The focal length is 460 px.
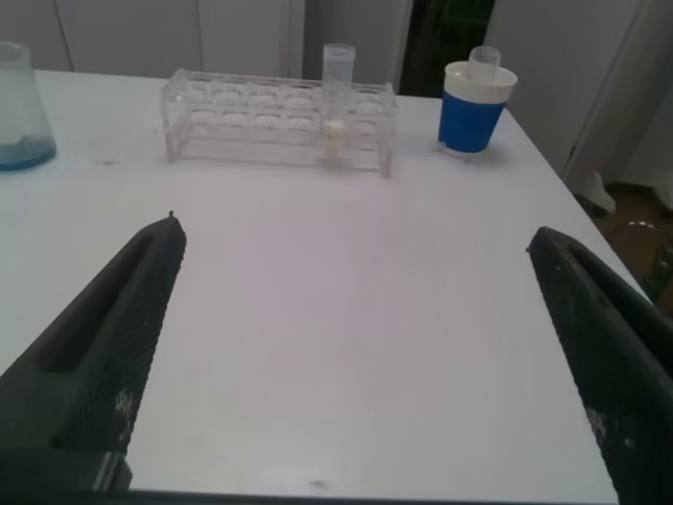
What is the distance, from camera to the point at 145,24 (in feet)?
4.21

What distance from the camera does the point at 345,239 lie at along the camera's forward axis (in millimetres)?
402

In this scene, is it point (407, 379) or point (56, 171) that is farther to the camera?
point (56, 171)

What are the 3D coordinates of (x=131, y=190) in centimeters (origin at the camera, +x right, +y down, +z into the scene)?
(-19.9, -6.0, 43.3)

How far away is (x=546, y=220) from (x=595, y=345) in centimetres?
39.0

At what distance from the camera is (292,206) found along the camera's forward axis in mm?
433

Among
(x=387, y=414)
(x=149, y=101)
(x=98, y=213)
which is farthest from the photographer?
(x=149, y=101)

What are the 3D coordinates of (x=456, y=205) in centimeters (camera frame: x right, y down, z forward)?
(11.9, -4.6, 45.7)

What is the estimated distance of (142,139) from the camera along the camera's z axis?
0.51m

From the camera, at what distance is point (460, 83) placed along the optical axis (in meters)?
0.49

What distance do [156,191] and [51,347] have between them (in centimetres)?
38.5

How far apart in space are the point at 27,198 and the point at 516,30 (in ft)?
4.84

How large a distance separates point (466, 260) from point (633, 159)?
1865 mm

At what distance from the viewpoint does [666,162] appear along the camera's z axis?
182.1 cm

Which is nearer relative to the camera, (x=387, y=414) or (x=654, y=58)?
(x=387, y=414)

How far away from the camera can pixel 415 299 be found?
1.153 ft

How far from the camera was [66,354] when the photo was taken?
0.258 ft

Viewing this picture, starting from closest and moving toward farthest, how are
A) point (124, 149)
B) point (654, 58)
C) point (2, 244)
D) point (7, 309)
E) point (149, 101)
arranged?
1. point (7, 309)
2. point (2, 244)
3. point (124, 149)
4. point (149, 101)
5. point (654, 58)

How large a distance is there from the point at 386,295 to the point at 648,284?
105.2 cm

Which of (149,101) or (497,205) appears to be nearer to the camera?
(497,205)

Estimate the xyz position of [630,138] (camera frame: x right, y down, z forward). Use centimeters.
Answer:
(110.7, -43.0, 175.0)

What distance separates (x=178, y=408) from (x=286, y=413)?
6.4cm

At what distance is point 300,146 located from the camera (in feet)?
1.64
